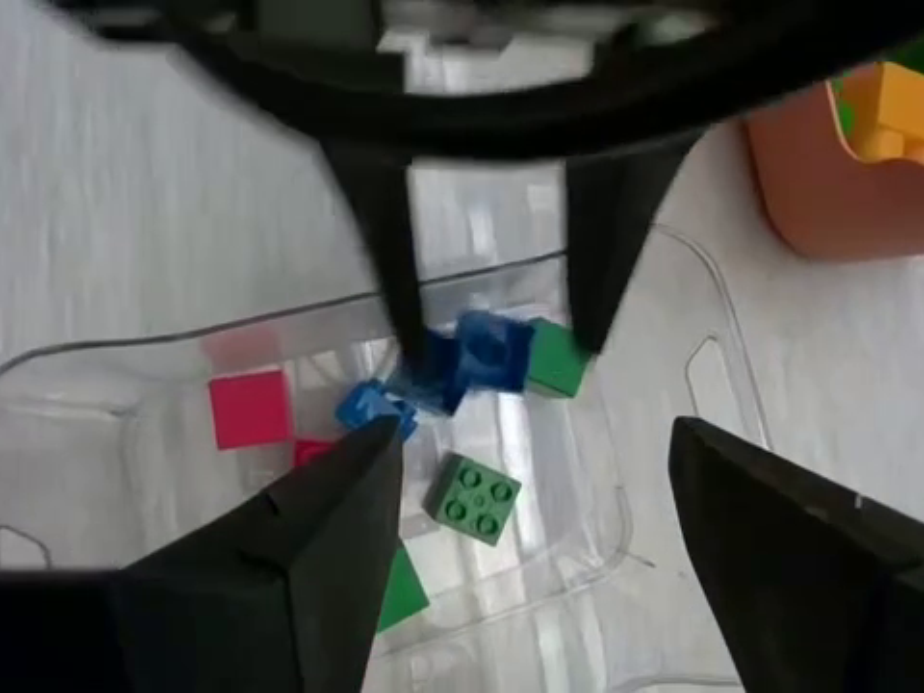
* **the pink-red block seen at (249, 409)_width:** 1.3 in.
* **sensor-to-blue block seen at (478, 359) distance:** 11.5 in.
* **the pink-red block seen at (249, 409) distance to camera:** 10.1 in.
